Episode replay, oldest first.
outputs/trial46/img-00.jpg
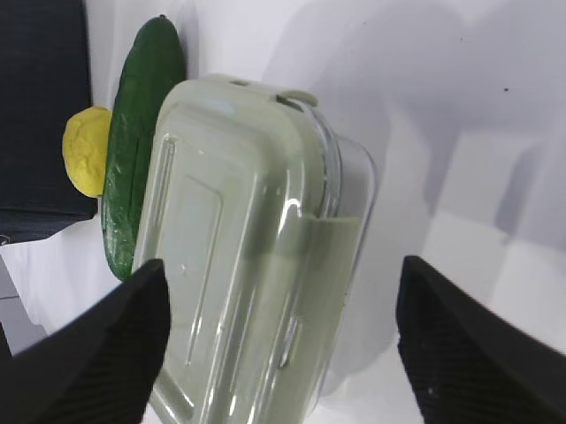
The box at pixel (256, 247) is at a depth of 0.141m.
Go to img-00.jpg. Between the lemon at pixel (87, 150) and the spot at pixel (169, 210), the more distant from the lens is the lemon at pixel (87, 150).
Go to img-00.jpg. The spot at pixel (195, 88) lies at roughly 0.177m from the camera.
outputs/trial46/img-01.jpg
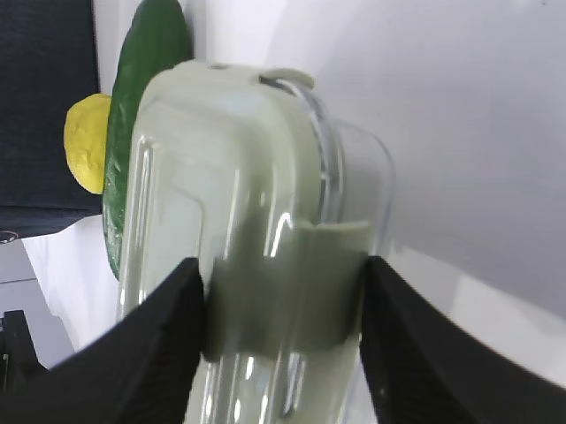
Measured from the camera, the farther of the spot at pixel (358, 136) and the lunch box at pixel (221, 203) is the spot at pixel (358, 136).
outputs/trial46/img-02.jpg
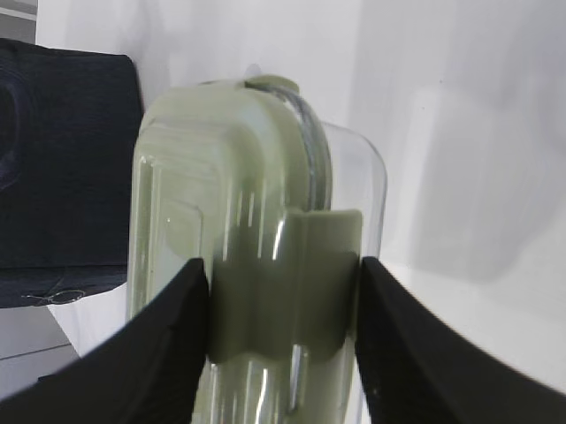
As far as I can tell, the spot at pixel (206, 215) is 0.119m from the camera.
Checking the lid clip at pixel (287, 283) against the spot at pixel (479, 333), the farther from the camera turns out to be the spot at pixel (479, 333).
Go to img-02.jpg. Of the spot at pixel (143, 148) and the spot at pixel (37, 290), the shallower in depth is the spot at pixel (143, 148).
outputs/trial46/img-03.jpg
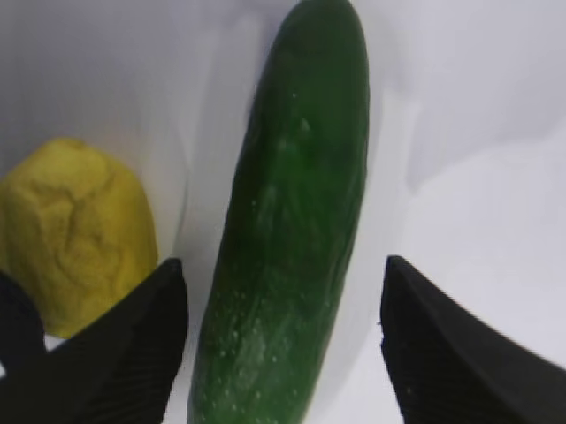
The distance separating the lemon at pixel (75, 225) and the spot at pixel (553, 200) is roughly 0.170m.
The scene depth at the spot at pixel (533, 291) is 0.174m.
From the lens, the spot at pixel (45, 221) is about 0.136m away.
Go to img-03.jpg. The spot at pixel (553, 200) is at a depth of 0.166m.
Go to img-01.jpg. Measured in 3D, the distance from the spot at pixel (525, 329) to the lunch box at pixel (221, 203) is 0.088m.
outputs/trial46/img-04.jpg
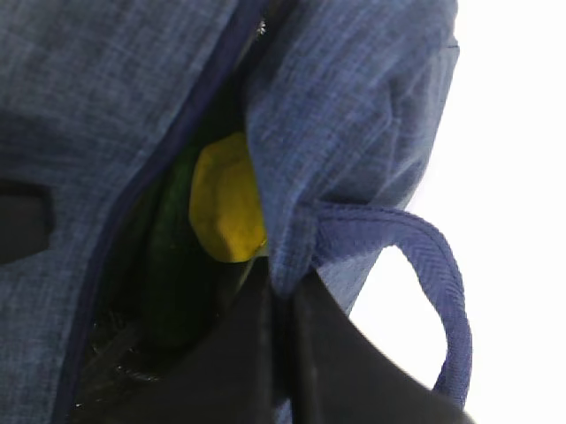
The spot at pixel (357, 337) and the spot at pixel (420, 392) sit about 0.018m from each other.
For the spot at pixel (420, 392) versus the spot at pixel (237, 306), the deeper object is the spot at pixel (237, 306).
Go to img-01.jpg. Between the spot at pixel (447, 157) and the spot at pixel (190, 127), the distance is 0.077m.
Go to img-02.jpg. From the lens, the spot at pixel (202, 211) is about 0.122m away.
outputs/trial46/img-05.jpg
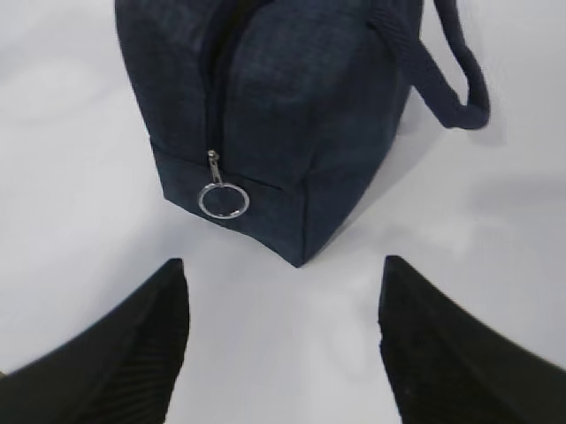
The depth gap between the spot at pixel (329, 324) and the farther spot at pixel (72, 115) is 0.221m.
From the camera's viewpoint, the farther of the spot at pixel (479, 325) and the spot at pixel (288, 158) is the spot at pixel (288, 158).
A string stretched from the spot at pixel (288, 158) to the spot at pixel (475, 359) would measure 0.163m.
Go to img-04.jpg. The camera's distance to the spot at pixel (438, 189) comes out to 0.320m.
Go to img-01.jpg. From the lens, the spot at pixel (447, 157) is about 0.133m away.
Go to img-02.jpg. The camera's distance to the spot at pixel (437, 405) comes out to 0.061m.
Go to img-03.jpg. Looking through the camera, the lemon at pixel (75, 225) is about 0.139m away.
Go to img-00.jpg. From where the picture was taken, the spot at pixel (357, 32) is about 0.186m away.
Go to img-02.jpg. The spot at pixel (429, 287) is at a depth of 0.218m.
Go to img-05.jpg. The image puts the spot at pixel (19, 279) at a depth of 0.384m.
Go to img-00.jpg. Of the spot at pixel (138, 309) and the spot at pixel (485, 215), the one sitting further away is the spot at pixel (485, 215).
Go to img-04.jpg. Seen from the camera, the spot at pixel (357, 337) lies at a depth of 0.080m.
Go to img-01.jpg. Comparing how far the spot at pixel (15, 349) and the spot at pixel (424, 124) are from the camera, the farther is the spot at pixel (15, 349).
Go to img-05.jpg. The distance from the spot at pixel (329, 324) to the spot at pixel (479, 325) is 0.216m.
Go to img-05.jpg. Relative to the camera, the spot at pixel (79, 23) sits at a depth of 0.652m.
